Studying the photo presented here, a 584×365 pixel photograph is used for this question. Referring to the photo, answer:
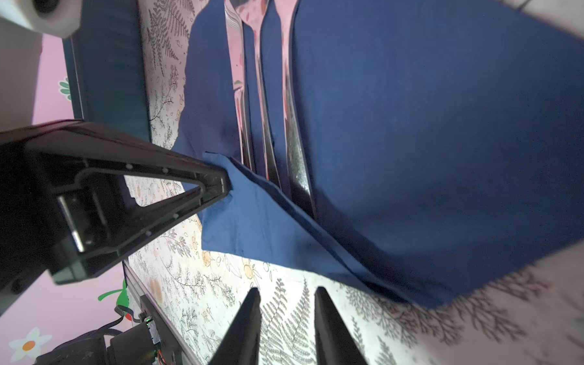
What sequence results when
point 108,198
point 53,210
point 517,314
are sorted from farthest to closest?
1. point 108,198
2. point 53,210
3. point 517,314

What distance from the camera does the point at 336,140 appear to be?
9.5 centimetres

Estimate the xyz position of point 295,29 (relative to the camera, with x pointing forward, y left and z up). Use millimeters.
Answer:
(101, -1, 68)

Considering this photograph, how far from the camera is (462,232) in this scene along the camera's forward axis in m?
0.07

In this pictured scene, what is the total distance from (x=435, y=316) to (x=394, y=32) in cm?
9.6

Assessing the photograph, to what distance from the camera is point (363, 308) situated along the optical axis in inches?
4.02

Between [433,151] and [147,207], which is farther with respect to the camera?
[147,207]

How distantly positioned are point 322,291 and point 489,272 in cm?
5.5

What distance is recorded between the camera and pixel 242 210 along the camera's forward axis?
138mm

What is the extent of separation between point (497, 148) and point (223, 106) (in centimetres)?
14.5

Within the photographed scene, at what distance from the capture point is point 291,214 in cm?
11.2

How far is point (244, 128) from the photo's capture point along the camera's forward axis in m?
0.14

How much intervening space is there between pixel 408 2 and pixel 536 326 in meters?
0.10

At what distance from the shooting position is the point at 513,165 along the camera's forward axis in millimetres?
61

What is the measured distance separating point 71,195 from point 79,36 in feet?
0.73

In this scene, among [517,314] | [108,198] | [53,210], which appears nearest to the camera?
[517,314]

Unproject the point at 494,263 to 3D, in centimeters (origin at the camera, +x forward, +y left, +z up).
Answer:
(6.7, -6.1, -2.3)

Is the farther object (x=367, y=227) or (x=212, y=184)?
(x=212, y=184)

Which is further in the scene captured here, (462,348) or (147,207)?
(147,207)

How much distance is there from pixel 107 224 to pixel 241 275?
0.321ft

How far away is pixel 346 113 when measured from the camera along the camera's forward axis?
9.0cm

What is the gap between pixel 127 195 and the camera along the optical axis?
129mm

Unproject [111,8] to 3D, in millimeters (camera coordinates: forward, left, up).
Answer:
(234, 202, 183)
